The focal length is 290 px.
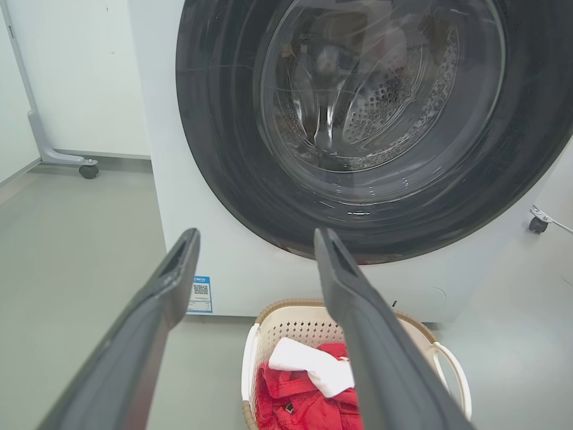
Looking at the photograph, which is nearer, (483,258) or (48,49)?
(483,258)

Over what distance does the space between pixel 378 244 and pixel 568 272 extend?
0.927 metres

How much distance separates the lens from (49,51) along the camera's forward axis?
866 millimetres

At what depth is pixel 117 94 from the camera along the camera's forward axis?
3.150 feet

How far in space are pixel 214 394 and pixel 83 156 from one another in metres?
1.096

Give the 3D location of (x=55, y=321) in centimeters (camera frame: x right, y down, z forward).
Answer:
(-49.7, 22.8, 55.8)

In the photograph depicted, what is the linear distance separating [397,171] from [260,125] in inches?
8.80

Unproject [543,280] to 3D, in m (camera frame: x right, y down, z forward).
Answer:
(0.778, 0.201, 0.923)

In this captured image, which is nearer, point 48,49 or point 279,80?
point 279,80

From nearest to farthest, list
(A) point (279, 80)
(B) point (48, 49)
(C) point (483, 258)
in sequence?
1. (A) point (279, 80)
2. (C) point (483, 258)
3. (B) point (48, 49)

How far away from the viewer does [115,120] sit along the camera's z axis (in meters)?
1.011

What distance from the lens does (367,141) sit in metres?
0.452

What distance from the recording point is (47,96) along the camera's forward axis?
0.943 m

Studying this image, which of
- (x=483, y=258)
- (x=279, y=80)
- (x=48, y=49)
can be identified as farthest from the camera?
(x=48, y=49)

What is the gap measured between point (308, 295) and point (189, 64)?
1.458 ft

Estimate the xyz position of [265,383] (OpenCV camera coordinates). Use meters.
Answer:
(-0.034, 0.282, 0.472)

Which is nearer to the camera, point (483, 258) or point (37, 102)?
point (483, 258)

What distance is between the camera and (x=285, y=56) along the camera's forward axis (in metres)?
0.361

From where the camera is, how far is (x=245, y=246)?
0.502 m

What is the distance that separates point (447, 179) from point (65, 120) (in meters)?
1.221

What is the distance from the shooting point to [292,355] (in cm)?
46.7

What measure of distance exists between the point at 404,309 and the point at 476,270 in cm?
15.0

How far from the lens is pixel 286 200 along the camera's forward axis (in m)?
0.439
